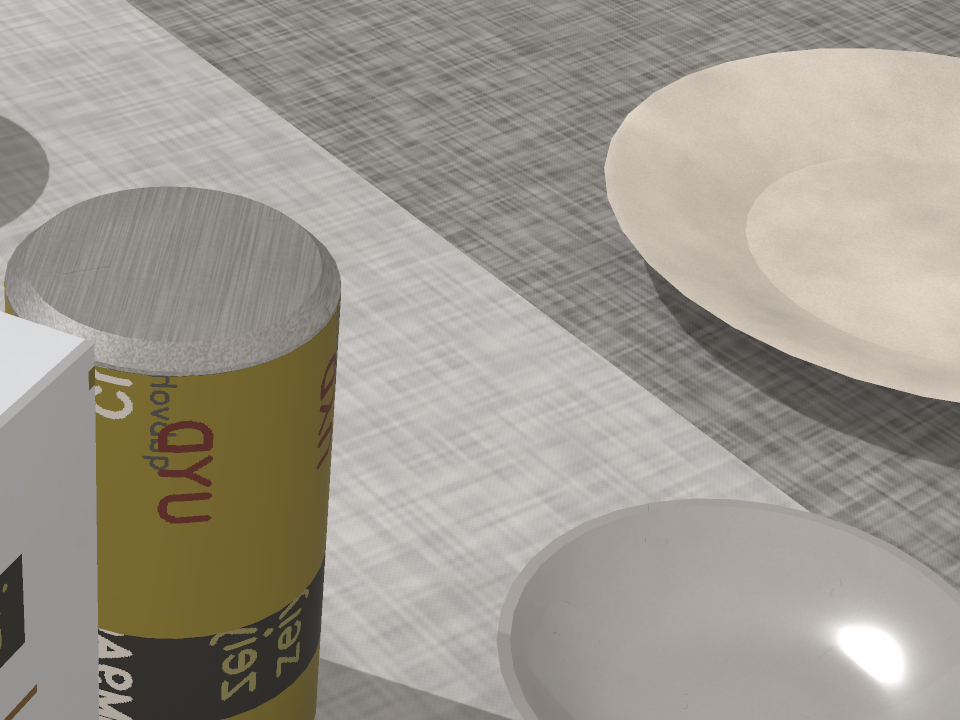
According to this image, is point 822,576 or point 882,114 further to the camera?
point 882,114

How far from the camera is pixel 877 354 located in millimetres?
647

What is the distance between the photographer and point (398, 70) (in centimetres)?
78.9

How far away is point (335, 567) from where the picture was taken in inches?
22.05

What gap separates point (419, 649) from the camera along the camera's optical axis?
1.763ft

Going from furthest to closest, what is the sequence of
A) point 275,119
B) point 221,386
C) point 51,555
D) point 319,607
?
point 275,119, point 319,607, point 221,386, point 51,555

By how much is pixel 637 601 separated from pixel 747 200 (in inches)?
8.48

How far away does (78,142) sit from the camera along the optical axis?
72.6 cm

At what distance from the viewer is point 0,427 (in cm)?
25.4

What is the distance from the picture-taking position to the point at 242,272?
44.1cm

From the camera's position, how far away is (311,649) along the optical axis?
48.7 centimetres

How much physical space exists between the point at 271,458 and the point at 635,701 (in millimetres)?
128

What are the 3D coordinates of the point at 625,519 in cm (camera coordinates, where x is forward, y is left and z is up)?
(54.6, -3.5, -3.9)

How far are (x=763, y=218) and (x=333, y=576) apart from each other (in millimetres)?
226

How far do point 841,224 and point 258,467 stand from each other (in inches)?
12.87

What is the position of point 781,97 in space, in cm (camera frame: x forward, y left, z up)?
(76.4, -10.2, 8.9)

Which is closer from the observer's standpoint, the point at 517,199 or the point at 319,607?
the point at 319,607
